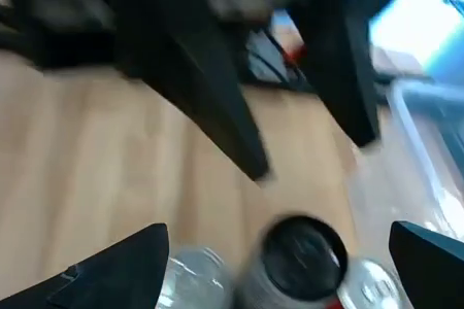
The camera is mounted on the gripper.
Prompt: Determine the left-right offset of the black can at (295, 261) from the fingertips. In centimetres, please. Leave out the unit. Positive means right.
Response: +1.2

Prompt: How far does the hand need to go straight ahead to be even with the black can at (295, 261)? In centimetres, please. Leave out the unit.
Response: 7.3

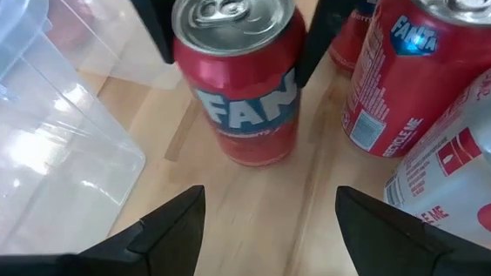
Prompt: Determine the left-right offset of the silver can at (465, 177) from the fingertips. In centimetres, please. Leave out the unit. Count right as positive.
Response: +7.6

